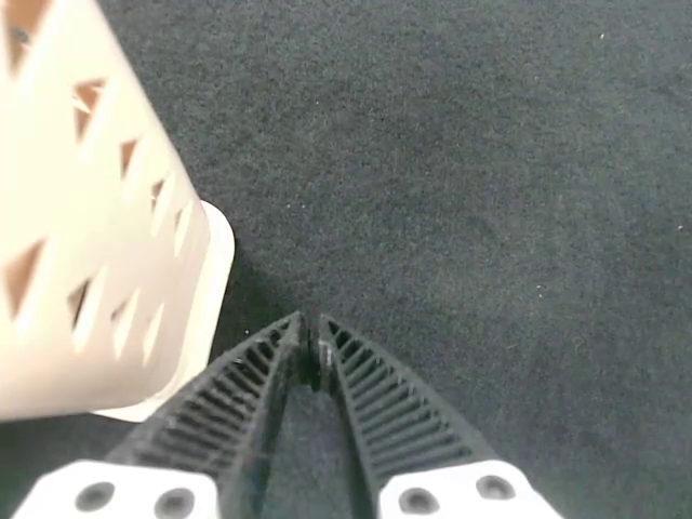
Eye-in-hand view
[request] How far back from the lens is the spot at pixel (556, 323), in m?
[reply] About 0.167 metres
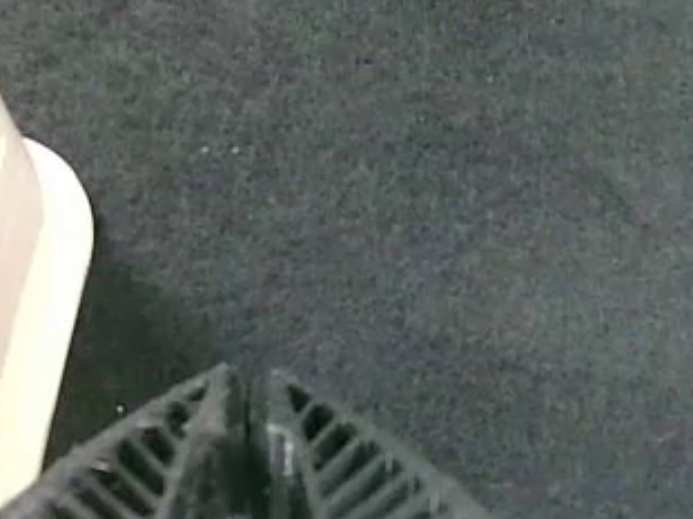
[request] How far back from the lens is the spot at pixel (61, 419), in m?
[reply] About 0.156 metres
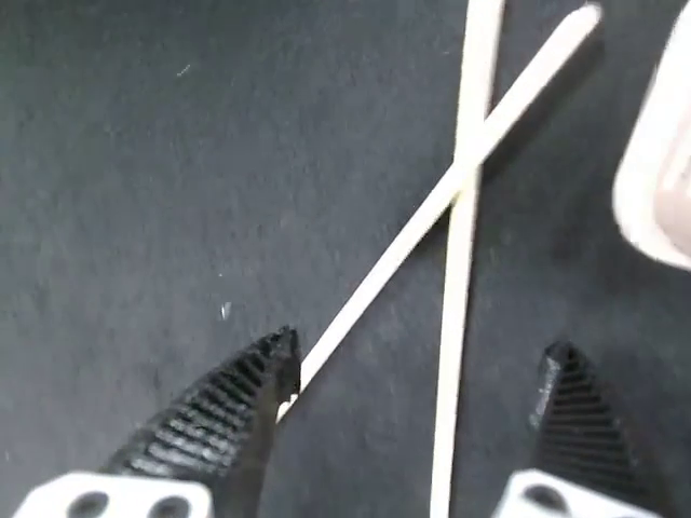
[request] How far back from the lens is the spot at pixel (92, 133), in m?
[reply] About 0.163 metres
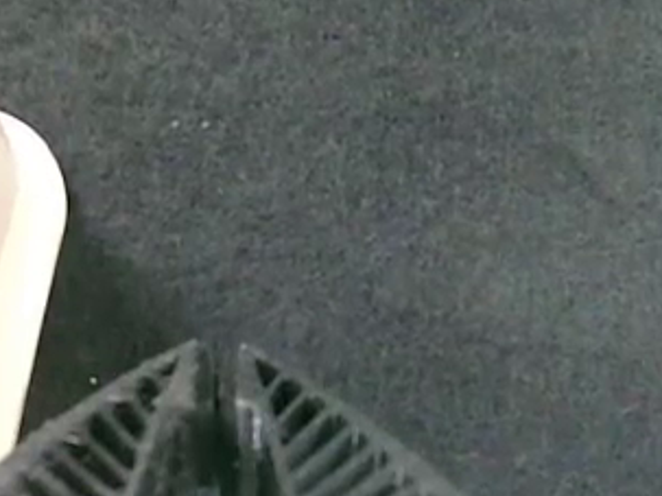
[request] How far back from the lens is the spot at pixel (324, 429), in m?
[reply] About 0.114 metres
